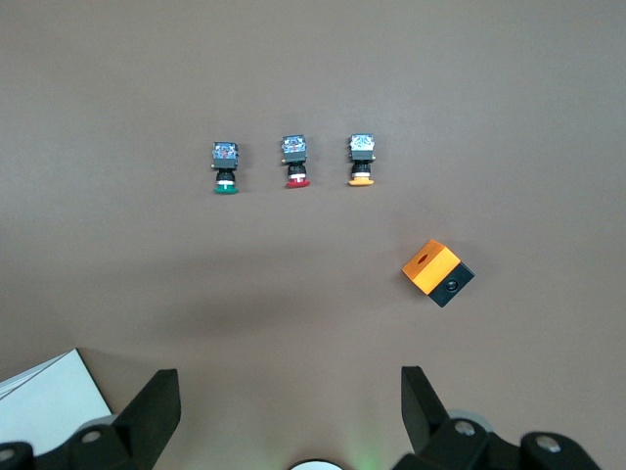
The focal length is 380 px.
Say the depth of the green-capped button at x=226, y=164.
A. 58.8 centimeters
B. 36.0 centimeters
A
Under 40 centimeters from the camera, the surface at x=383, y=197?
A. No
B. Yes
A
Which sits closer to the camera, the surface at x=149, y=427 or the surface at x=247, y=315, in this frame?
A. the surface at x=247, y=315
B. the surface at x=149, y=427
B
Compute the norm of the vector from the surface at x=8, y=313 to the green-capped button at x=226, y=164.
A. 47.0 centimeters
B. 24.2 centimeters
A
